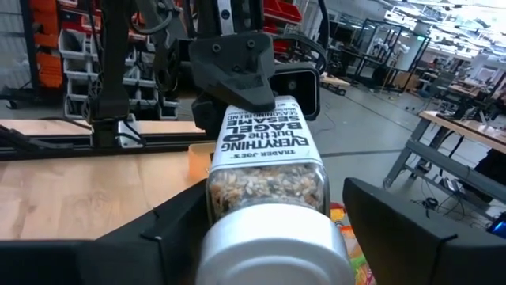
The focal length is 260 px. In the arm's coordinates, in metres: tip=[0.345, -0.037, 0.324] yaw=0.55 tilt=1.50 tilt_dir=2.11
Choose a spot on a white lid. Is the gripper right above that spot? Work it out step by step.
White lid: pixel (273, 249)
Where the gripper would land: (278, 187)
Gap right in the image ≈ -0.008 m
Gap up in the image ≈ -0.044 m
Image right, in the arm's axes = (cos(yaw), sin(yaw)) = (cos(0.55), sin(0.55)) = (0.853, 0.523)
Image up, in the arm's axes = (-sin(yaw), cos(yaw)) = (-0.523, 0.853)
Move = gap right * image right + gap up * image up = -0.008 * (0.853, 0.523) + (-0.044) * (-0.523, 0.853) = (0.016, -0.042) m
Goal = tip + move = (0.345, -0.037) + (0.016, -0.042) = (0.361, -0.079) m
Distance to move = sqrt(0.016^2 + (-0.042)^2) = 0.045 m
Lined up (within 0.02 m)? 0.045 >= 0.02, so no
